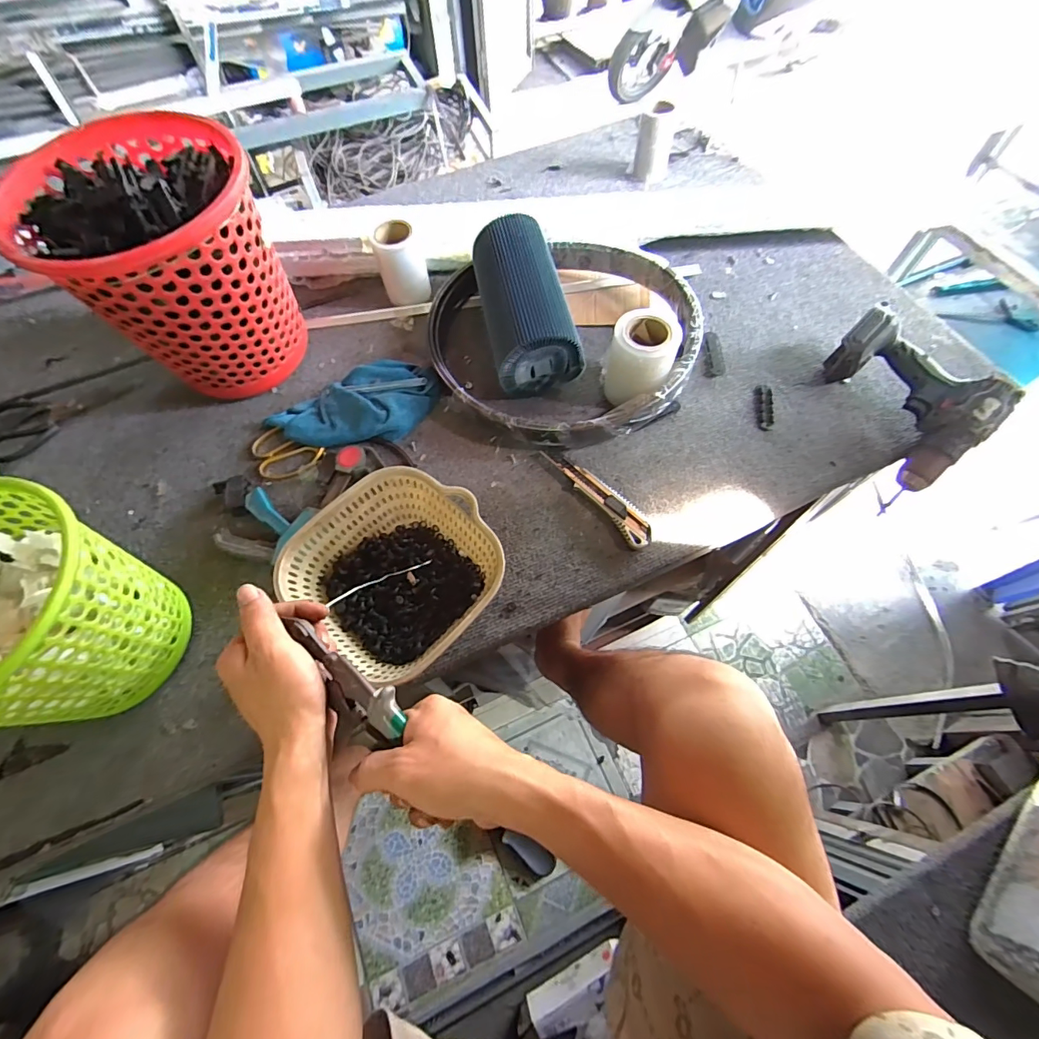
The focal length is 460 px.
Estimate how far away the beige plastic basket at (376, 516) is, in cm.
49.6
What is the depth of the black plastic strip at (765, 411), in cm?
62.6
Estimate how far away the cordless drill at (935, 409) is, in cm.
57.8
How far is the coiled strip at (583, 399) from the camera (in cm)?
65.1
